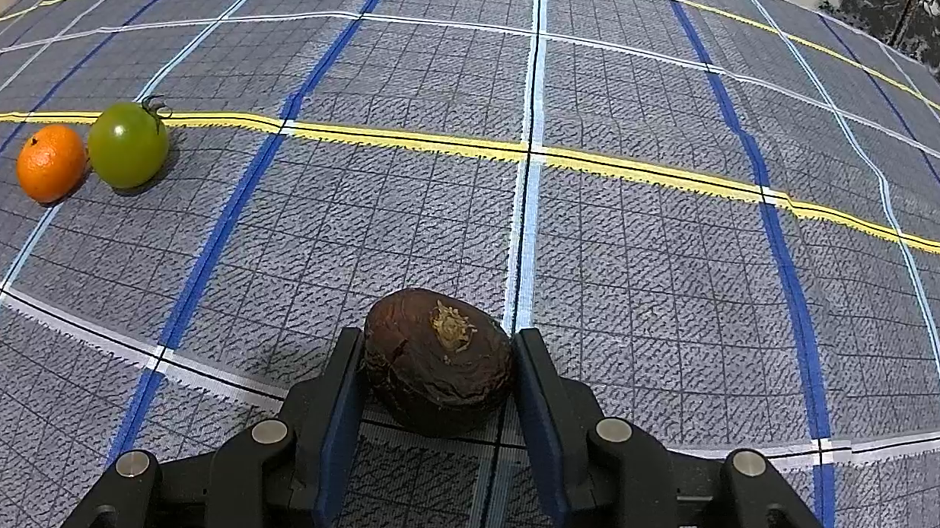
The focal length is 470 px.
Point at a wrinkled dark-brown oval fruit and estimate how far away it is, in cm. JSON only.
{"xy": [438, 364], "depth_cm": 9.8}
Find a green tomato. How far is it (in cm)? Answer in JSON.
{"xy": [129, 141], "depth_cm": 15.1}
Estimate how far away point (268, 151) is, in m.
0.181
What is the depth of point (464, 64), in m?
0.221
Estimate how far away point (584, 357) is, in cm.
12.5
